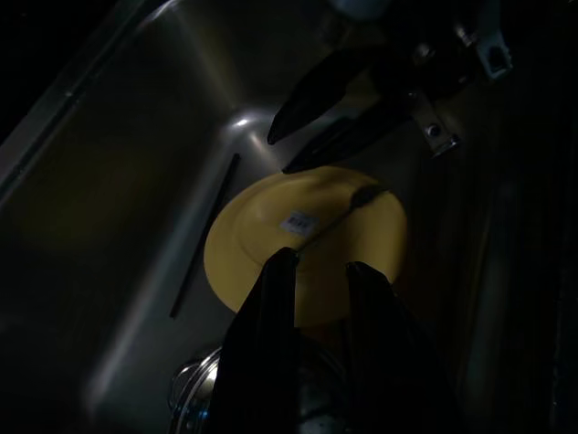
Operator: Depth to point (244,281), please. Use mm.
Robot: 347 mm
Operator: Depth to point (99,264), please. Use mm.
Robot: 357 mm
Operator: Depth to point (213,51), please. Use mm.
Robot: 407 mm
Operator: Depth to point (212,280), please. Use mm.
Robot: 365 mm
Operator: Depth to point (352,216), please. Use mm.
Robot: 348 mm
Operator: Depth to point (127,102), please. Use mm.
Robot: 358 mm
